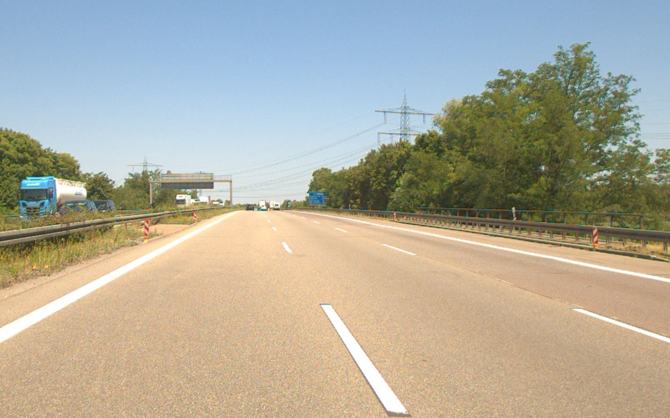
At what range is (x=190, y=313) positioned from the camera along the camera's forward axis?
34.6 ft

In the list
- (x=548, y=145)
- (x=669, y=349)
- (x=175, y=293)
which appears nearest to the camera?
(x=669, y=349)

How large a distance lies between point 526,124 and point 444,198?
487 inches

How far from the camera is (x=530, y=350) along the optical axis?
8.38 meters

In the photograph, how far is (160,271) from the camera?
1671cm

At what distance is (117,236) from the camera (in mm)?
26062

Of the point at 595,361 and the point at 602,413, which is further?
the point at 595,361

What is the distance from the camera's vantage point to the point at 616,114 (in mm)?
58349

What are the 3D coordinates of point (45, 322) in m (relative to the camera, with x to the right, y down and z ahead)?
(-3.58, 1.34, 9.61)

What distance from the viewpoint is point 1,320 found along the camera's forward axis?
32.1ft

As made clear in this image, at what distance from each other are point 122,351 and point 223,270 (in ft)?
30.1

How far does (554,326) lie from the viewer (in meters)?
10.0

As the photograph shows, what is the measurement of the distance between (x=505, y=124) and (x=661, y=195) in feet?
44.1

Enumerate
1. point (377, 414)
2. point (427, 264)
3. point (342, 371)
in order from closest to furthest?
point (377, 414), point (342, 371), point (427, 264)

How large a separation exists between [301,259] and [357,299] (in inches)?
321

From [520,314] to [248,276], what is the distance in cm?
636

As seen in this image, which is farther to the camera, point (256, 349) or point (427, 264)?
point (427, 264)

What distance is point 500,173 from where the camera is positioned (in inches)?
2331

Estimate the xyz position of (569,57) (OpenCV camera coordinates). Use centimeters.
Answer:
(1862, -1151, 6356)

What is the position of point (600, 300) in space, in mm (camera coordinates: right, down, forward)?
(4227, 1392, 12799)

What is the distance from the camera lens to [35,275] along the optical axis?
50.8ft

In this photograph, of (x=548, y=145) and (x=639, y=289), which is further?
(x=548, y=145)

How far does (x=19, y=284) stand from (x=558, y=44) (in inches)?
2129
